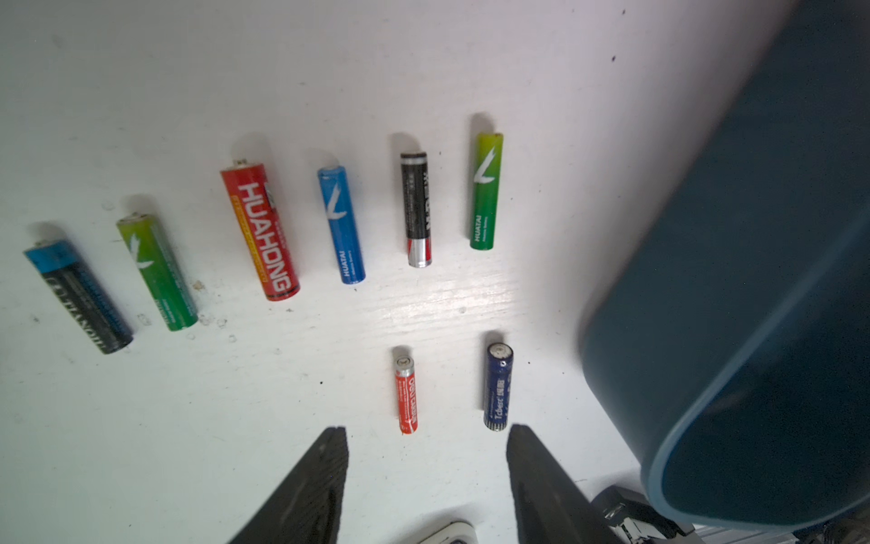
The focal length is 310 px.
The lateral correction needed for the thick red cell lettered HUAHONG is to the left.
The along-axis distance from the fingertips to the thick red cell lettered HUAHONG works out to four centimetres.
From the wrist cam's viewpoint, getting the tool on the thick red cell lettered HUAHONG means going up.
